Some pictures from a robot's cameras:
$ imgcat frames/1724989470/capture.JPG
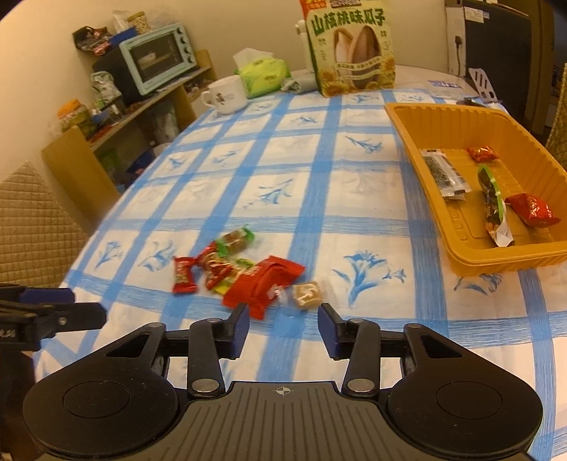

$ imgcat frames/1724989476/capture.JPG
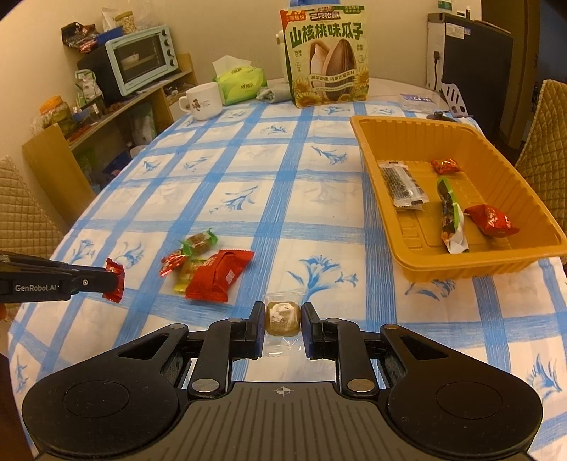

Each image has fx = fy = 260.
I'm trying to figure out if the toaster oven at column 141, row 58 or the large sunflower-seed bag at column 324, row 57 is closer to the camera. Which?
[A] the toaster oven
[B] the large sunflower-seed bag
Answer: [B]
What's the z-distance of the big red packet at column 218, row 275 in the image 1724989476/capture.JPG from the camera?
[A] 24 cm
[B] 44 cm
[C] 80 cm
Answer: [A]
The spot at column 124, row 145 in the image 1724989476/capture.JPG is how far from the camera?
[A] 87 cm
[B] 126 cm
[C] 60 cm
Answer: [B]
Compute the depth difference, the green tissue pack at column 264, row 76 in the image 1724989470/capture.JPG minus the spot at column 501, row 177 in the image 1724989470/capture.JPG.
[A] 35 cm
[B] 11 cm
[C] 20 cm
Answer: [A]
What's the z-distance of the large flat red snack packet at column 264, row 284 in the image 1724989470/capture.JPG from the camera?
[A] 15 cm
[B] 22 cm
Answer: [B]
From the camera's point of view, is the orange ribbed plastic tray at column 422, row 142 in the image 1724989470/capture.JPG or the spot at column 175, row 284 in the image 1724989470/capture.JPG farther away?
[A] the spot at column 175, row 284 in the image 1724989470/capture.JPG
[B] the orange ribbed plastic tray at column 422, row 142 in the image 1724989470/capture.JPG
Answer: [B]
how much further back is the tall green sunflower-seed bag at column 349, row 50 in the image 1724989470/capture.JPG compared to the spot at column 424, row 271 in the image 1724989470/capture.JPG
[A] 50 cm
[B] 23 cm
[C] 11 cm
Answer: [B]
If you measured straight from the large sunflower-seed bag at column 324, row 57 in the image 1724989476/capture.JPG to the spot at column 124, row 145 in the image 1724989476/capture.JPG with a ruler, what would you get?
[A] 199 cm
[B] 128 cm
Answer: [B]
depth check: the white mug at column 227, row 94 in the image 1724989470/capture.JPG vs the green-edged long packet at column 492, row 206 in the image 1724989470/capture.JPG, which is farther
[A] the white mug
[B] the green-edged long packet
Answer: [A]
